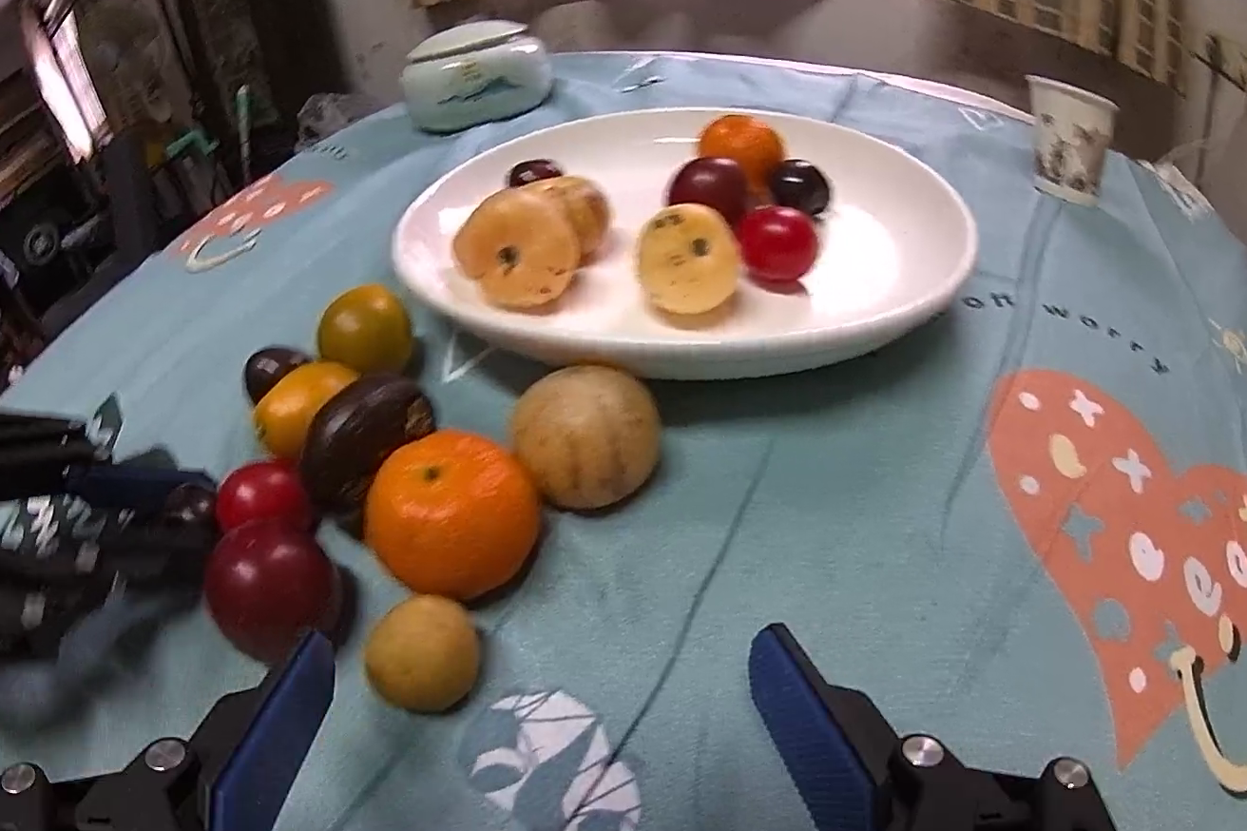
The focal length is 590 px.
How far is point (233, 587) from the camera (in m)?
0.128
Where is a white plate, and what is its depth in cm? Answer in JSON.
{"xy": [898, 234], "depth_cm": 21.6}
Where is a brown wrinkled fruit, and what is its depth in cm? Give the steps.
Position in the image: (371, 418)
Opposite edges: (308, 491), (414, 380)
Span in the image = sqrt((414 - 308)^2 + (491 - 380)^2) = 153 px
True span: about 4.3 cm
Distance from the camera = focal length * true span / span in the image = 590 * 4.3 / 153 = 16.6 cm
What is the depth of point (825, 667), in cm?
12.1
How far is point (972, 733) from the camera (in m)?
0.100
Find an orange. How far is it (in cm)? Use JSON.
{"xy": [450, 512], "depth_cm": 13.4}
